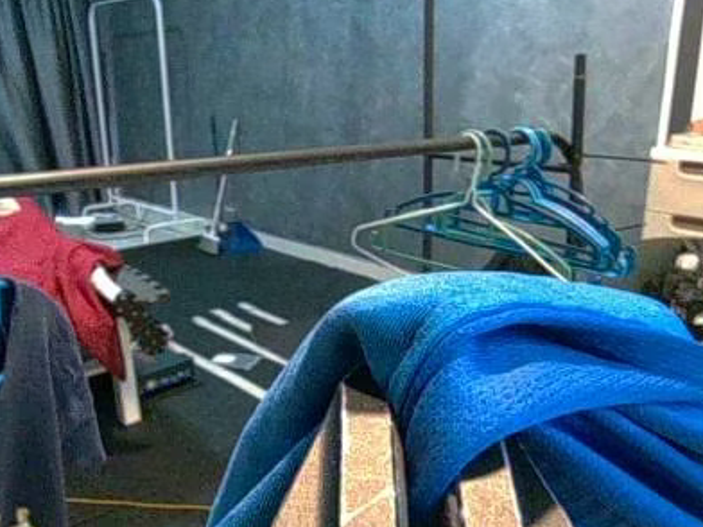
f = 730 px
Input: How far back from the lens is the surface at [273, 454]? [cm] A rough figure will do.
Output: 11
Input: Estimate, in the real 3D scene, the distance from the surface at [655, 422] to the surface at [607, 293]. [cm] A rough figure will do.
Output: 2
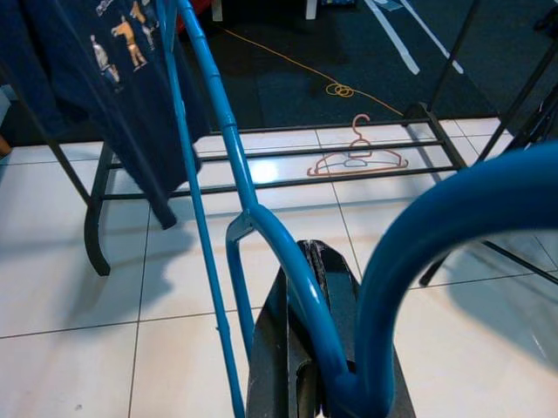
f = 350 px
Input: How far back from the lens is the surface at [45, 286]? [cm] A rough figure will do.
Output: 84
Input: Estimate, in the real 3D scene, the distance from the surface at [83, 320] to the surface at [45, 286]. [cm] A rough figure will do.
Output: 14
